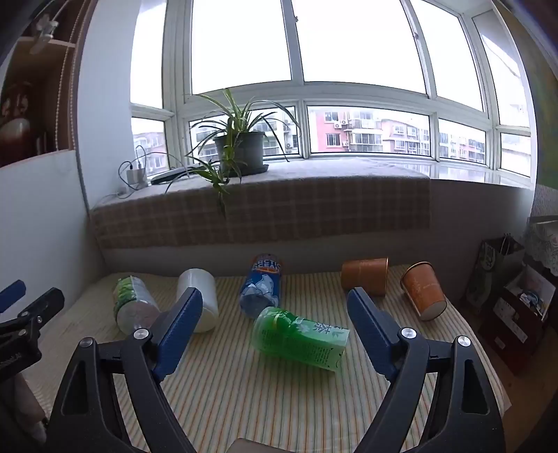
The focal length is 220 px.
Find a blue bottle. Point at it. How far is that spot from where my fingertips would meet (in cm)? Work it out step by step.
Where the fingertips would meet: at (277, 291), depth ≈ 12.9 cm
Blue bottle: at (260, 290), depth ≈ 30.3 cm
Forward = object depth - fingertip depth = 30.3 - 12.9 = 17.4 cm
Right of the fingertips ≈ -2.2 cm
Down from the fingertips ≈ 4.7 cm
Straight-line distance = √(forward² + right² + down²) = √(17.4² + (-2.2)² + 4.7²) = 18.2 cm
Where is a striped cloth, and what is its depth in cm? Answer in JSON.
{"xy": [225, 392], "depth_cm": 20.2}
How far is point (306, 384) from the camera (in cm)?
20.8
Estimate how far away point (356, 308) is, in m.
0.095
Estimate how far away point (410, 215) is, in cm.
41.9
